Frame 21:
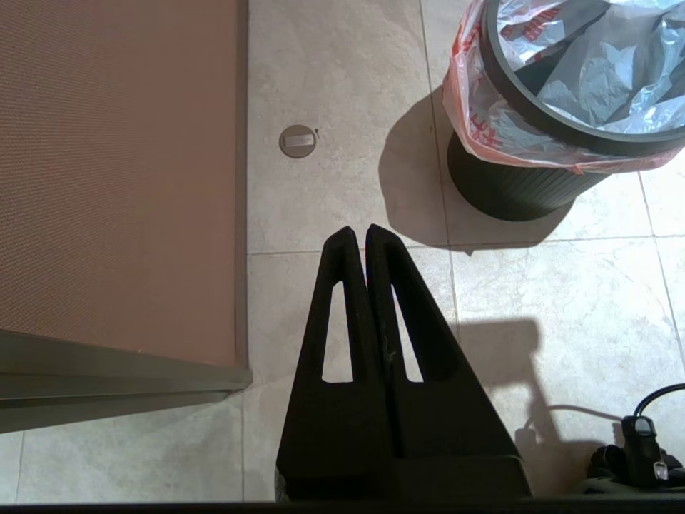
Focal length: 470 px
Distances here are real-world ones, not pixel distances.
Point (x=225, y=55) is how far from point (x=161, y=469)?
About 591 mm
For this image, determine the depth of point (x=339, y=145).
About 747 mm
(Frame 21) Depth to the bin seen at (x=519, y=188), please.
About 588 mm
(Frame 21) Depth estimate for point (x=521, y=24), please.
About 502 mm
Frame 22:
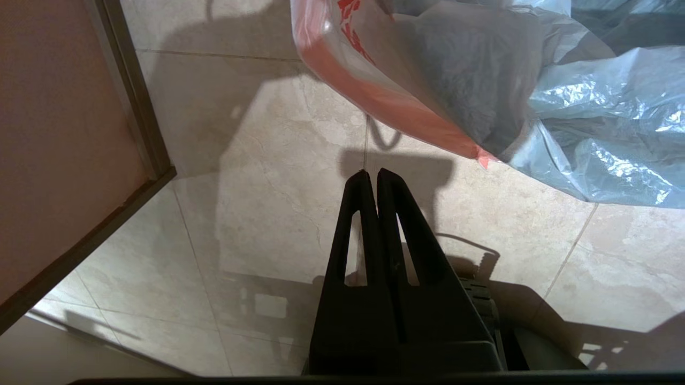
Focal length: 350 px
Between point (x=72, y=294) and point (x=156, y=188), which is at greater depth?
Point (x=72, y=294)
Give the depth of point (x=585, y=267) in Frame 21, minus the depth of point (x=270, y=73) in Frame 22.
252 mm
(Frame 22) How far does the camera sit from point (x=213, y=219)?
About 596 mm
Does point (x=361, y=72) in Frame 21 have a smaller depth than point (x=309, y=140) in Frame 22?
No
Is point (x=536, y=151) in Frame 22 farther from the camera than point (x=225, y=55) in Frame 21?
No
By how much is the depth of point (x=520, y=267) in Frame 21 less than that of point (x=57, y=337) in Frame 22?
234 mm
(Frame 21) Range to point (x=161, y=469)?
About 618 mm
